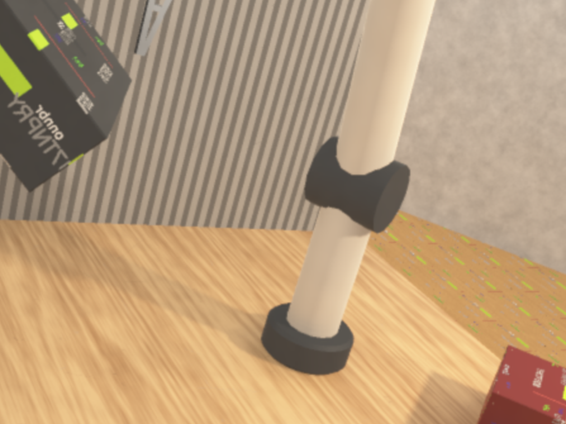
**Question:** i need the depth for the spot at pixel (12, 31)
Give it in cm. Tell me briefly.
**Answer:** Close to 35.9cm.

**Question:** What's the camera depth reading for the box at (19, 61)? Give it in cm. Answer in a sentence.
**Answer:** I'd say 36.2cm.

**Question:** Tell me how far into the scene the spot at pixel (172, 347) sits, measured from the camera. Give it in cm. Answer in a sentence.
**Answer:** The depth is 91.7cm.

**Question:** Camera distance of the spot at pixel (281, 209)? Give it in cm. Answer in a sentence.
**Answer:** The camera is 126.6cm from the spot at pixel (281, 209).

**Question:** What is the direct line distance between the box at (19, 61) and the spot at pixel (172, 347)? Give it in cm. Tell me briefly.
**Answer:** 58.8cm or so.

**Question:** From the camera's point of view, which is nearer: the spot at pixel (23, 93) or the spot at pixel (319, 242)? Answer in a sentence.
**Answer:** The spot at pixel (23, 93) is closest.

